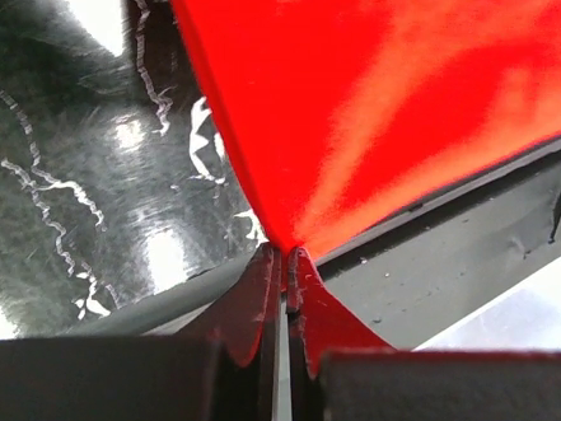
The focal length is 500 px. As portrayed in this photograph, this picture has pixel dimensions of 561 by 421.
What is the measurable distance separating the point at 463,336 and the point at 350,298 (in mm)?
177

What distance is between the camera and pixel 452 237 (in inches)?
12.97

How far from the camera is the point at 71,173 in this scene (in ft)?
0.570

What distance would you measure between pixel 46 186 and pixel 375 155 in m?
0.115

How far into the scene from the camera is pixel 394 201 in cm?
18.1

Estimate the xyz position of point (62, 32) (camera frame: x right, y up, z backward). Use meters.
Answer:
(-0.066, 0.054, -0.148)

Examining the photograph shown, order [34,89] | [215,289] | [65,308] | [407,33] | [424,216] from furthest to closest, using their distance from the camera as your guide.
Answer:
[424,216]
[215,289]
[65,308]
[407,33]
[34,89]

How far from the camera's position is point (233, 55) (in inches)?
6.03

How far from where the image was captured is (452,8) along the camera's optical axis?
0.188 m

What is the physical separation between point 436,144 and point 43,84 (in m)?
0.139

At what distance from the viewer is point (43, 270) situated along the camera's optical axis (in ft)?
0.617

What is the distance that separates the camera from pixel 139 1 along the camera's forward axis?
0.507ft

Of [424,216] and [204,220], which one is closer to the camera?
[204,220]

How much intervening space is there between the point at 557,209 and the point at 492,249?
72 millimetres

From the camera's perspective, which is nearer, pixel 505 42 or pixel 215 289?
pixel 505 42

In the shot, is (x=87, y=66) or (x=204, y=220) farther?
(x=204, y=220)

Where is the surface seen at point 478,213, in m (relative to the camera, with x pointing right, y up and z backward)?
(0.135, -0.002, -0.333)

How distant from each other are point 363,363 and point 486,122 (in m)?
0.187

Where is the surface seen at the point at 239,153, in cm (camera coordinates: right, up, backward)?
(-1.2, 1.8, -15.3)

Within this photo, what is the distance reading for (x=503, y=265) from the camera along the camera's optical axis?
0.392m

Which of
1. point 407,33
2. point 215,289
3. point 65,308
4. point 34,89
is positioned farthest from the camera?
point 215,289

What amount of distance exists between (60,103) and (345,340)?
126 millimetres

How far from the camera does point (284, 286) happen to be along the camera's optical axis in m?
0.109
